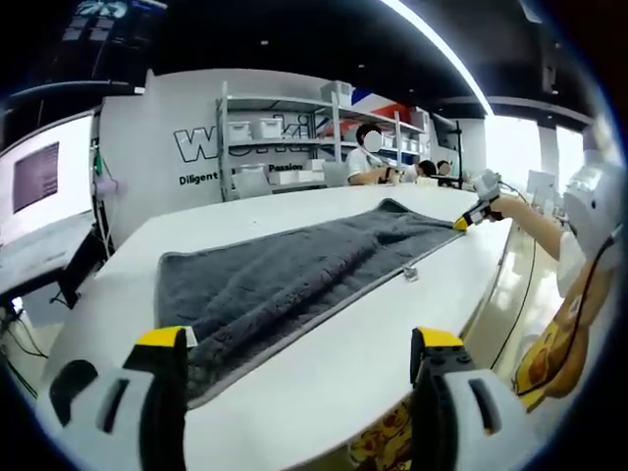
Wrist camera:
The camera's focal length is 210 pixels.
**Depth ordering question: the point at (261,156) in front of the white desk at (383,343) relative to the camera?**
No.

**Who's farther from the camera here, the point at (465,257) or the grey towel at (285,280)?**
The point at (465,257).

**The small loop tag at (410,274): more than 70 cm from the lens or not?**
No.

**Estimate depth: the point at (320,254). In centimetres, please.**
About 36.4 cm.

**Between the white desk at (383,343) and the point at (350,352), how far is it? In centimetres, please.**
About 3.6 cm.

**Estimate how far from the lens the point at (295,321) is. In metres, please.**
About 0.219 m.

